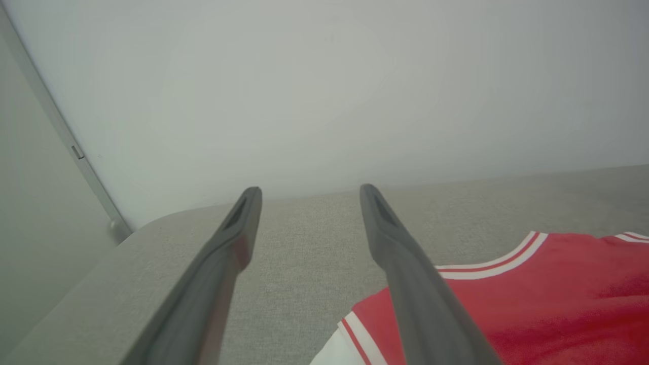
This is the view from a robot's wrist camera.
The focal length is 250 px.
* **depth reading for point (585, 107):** 20.5 inches
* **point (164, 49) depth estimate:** 19.6 inches
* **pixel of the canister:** Not in view
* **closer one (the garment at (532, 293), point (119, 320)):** The garment at (532, 293)
